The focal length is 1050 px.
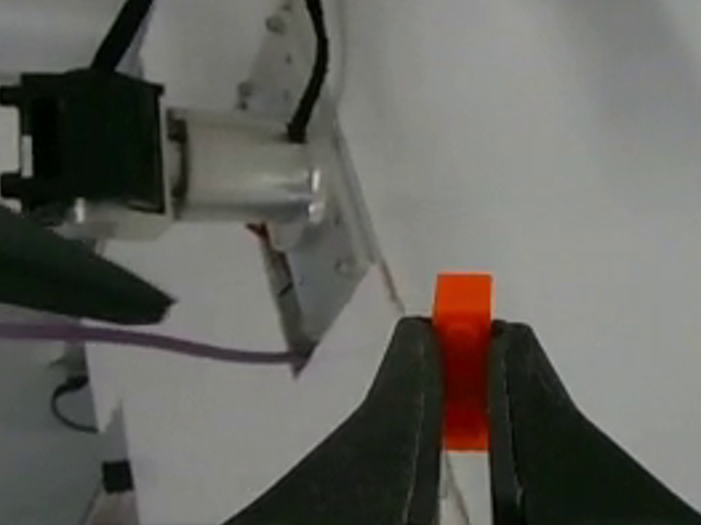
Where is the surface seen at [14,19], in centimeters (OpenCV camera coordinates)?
(-29.5, -21.6, 95.9)

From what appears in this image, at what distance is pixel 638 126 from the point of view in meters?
0.367

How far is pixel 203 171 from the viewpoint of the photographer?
581 mm

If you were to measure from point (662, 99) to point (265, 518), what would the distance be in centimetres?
30.4

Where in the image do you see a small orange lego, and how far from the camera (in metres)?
(465, 305), 0.140 metres

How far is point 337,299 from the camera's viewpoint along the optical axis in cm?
58.4

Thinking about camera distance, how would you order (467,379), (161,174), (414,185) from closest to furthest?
(467,379) < (414,185) < (161,174)

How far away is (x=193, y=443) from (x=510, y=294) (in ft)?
1.462

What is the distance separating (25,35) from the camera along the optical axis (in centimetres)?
98.1

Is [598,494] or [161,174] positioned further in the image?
[161,174]

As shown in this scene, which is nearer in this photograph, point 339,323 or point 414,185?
point 414,185

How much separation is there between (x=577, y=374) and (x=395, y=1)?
0.756 ft

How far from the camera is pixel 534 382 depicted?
115 mm

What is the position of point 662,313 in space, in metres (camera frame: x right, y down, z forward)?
(0.109, 0.018, 0.358)

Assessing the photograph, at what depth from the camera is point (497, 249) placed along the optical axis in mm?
454

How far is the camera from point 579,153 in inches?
15.73

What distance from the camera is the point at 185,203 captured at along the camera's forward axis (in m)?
0.583

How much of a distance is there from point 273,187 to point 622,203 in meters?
0.262
